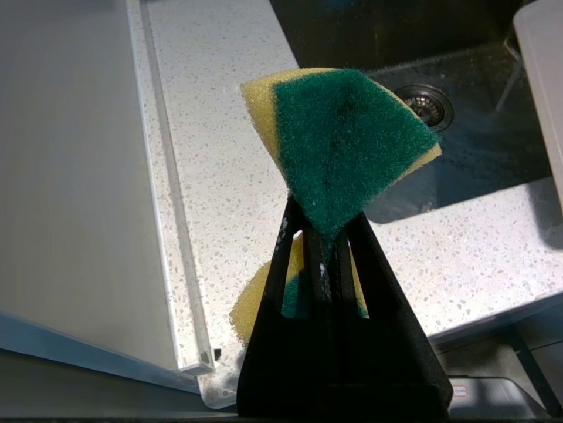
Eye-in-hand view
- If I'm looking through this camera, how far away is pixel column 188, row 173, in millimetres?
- 378 millimetres or so.
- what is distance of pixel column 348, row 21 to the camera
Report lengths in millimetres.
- Estimated at 633 millimetres.
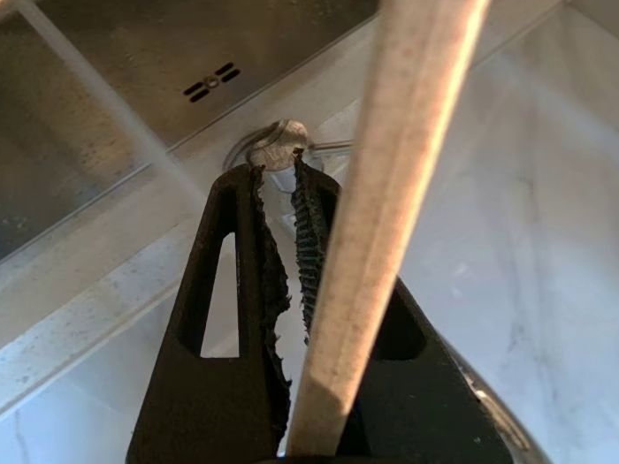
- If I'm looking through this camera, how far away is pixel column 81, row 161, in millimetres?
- 414 millimetres or so.
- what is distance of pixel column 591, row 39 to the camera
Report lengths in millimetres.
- Estimated at 654 millimetres.
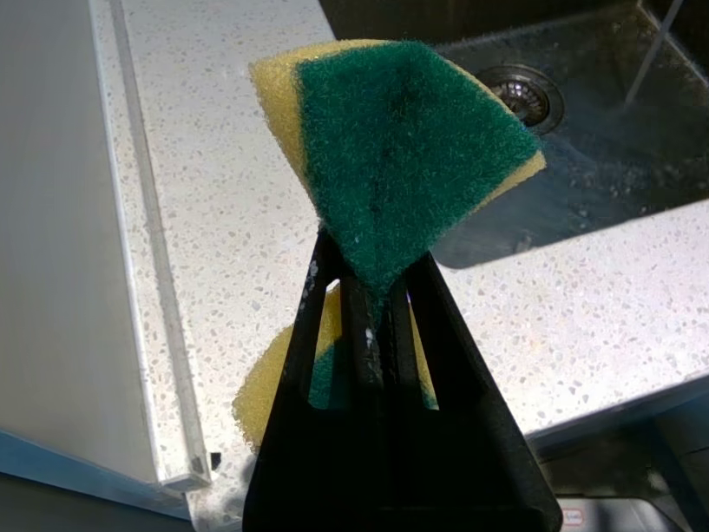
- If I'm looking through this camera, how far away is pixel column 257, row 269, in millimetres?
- 343 millimetres or so.
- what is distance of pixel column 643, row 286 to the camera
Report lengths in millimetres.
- Estimated at 338 millimetres.
